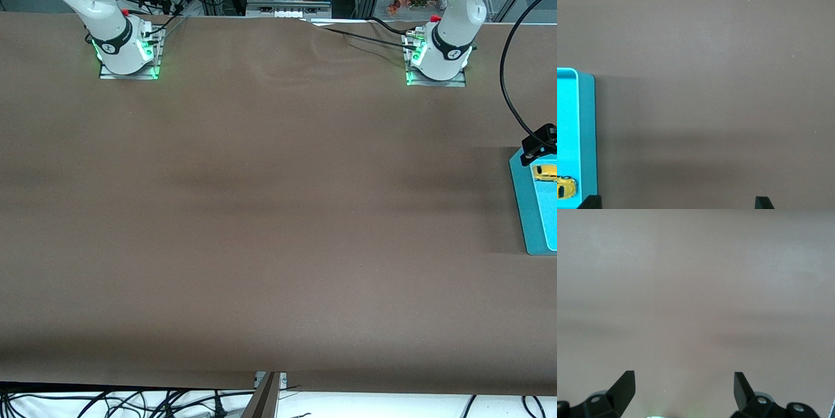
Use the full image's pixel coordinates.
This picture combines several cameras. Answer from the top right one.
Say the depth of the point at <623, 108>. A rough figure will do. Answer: around 0.57 m
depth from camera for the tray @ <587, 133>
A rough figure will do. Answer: around 0.51 m
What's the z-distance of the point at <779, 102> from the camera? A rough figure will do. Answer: around 0.57 m
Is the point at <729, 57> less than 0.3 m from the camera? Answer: no
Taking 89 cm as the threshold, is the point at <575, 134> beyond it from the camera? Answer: no
